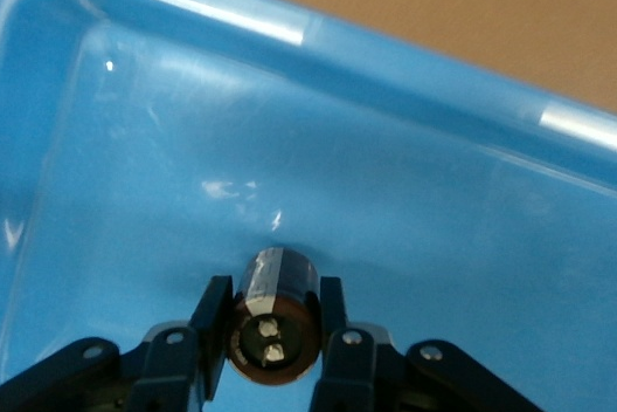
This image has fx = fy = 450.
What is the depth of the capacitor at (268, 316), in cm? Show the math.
Physical size ≈ 2.6 cm
Edges: (233, 316), (319, 316)
Apparent size = 319 - 233 = 86 px
Depth = focal length × physical size / apparent size = 450 × 2.6 / 86 = 13.6 cm
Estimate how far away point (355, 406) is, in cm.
8.6
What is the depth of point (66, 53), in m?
0.174
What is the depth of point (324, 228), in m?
0.186
